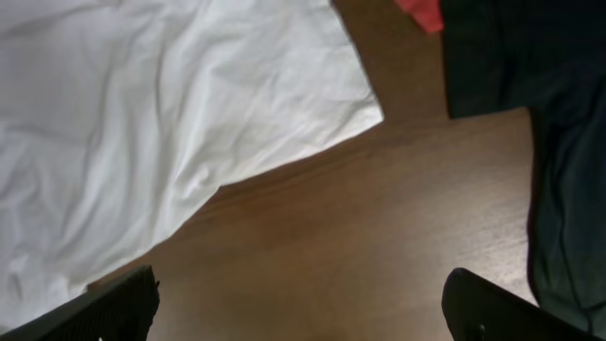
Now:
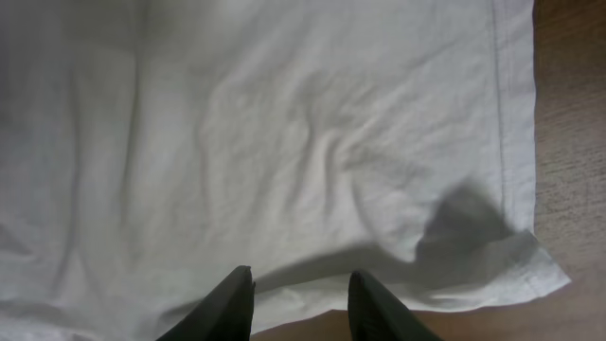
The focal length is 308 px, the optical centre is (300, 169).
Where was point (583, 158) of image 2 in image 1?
[472, 219]
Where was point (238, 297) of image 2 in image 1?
on the gripper
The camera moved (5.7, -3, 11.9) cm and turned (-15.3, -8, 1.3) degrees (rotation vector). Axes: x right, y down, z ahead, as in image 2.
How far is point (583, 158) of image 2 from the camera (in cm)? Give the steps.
In image 1: (472, 219)
Lens distortion: small
Without the rotation = (472, 219) rotated by (15.3, 8, -1.3) degrees = (533, 132)
Parallax in x = 533 − 583 = -50 px
Pixels from centre = 533 − 300 = 233 px
Depth = (focal length × move right − pixels from centre × move ahead) / parallax = (308 × 5.7 − 233 × 11.9) / (-50) = (1755.6 − 2772.7) / (-50) = -1017.1 / (-50) = 20.3 cm
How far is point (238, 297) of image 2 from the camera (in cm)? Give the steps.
In image 1: it moves with the camera, so can't triangulate
Depth by eye ≈ 7.6 cm
